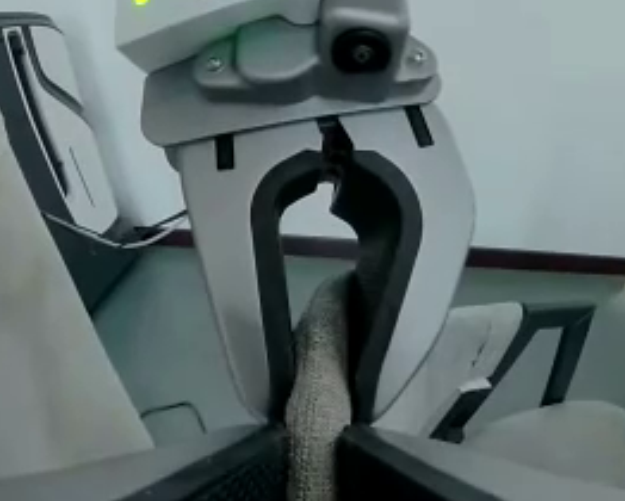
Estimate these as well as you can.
**Question:** Say whether pixel <282, 168> sits closer to the lens than pixel <466, 53> does. (yes/no)
**Answer:** yes

**Question:** How far is pixel <411, 65> from me, looking through this camera?
**Answer:** 119 millimetres

**Question:** Give me the difference in range between pixel <609, 130> and pixel <387, 380>, the first being farther.
**Answer:** 1016 millimetres

**Question:** Checking: how far is pixel <320, 394> from my camera right now?
**Answer:** 112 millimetres

**Question:** Distance from pixel <609, 130> to pixel <411, 65>?
**Answer:** 1559 millimetres

